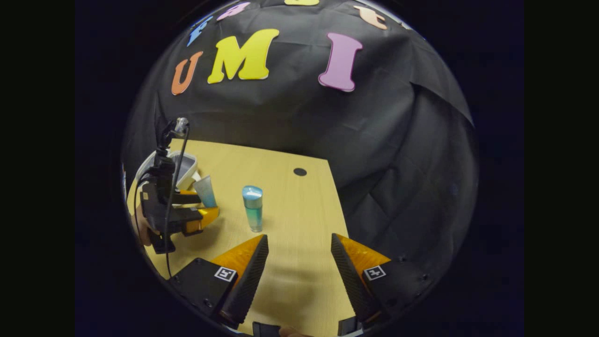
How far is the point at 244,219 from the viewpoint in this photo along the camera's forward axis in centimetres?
41.1

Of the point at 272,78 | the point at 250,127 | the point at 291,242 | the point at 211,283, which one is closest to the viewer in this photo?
the point at 211,283

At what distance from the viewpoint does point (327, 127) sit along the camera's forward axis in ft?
2.178

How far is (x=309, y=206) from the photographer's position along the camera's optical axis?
1.629 feet

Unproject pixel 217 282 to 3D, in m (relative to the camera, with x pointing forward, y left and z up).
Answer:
(0.058, 0.044, -0.063)

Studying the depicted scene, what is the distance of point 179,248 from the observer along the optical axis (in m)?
0.264

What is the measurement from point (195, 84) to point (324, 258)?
99.4 centimetres

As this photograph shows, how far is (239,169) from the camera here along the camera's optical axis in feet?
1.937

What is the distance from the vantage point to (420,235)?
0.543 m

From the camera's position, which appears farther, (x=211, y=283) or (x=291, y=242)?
(x=291, y=242)

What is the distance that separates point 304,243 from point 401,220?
63.3 cm

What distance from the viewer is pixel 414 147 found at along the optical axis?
0.599m

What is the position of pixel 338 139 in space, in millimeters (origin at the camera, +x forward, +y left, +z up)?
(704, -198, 238)

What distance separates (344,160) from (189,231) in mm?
759

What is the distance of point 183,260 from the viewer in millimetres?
241

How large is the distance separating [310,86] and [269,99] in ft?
0.611

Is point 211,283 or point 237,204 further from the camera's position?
point 237,204
